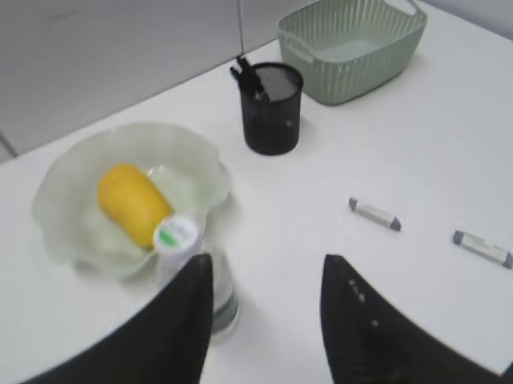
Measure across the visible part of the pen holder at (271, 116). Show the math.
True size ~ 11.7 cm
Edges: (266, 154), (273, 63)
Size in pixels = sqrt((273 - 266)**2 + (154 - 63)**2) = 91 px
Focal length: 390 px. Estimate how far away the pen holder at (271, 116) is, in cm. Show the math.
Distance = focal length * true size / size in pixels = 390 * 11.7 / 91 = 50.1 cm
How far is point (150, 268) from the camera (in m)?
0.436
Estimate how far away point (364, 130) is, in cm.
55.3
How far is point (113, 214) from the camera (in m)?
0.436
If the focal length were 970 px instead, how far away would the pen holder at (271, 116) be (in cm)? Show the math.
Distance = focal length * true size / size in pixels = 970 * 11.7 / 91 = 124.7 cm
